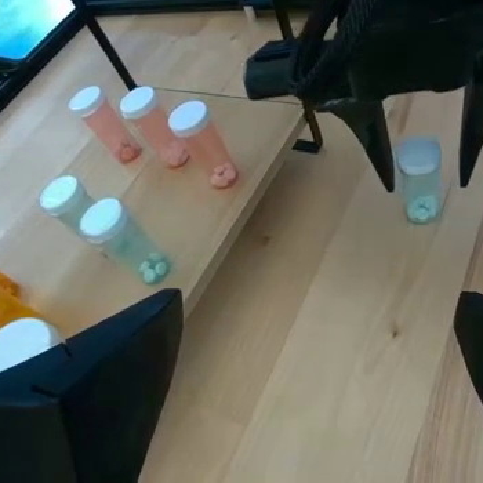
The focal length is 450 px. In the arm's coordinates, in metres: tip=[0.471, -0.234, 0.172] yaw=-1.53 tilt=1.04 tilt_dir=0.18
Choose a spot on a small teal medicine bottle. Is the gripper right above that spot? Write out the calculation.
Small teal medicine bottle: pixel (421, 180)
Spot straight below the gripper: (373, 466)
Error right in the image: about 0.054 m
Error up in the image: about 0.145 m
Image right, in the arm's axes = (cos(yaw), sin(yaw)) = (cos(-1.53), sin(-1.53)) = (0.041, -0.999)
Image up, in the arm's axes = (-sin(yaw), cos(yaw)) = (0.999, 0.041)
Move = error right * image right + error up * image up = 0.054 * (0.041, -0.999) + 0.145 * (0.999, 0.041) = (0.147, -0.048) m
Target = tip + move = (0.471, -0.234) + (0.147, -0.048) = (0.618, -0.282) m
Distance to move = sqrt(0.147^2 + (-0.048)^2) = 0.155 m
Lined up (within 0.02 m)? 0.155 >= 0.02, so no
